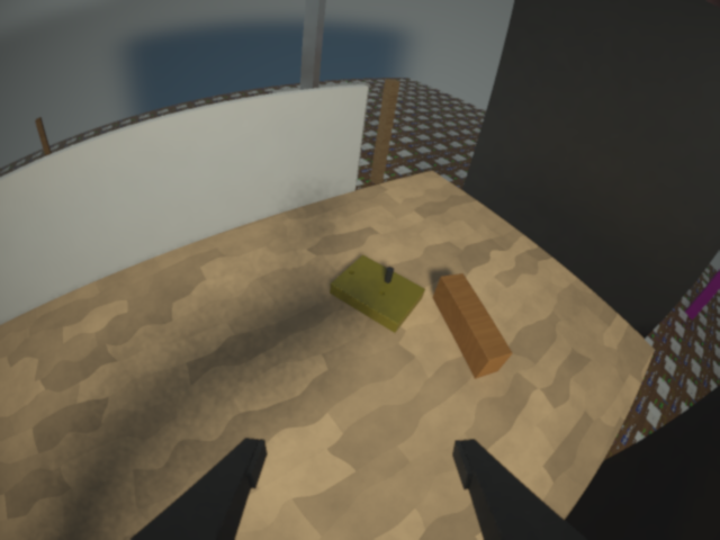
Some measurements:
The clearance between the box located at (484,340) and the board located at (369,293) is 14 millimetres.
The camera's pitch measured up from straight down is 46°.
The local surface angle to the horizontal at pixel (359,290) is 0°.
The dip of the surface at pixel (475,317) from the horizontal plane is 0°.
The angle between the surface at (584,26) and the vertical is 0°.
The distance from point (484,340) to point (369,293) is 152 millimetres.
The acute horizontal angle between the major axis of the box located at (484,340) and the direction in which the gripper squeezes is 73°.
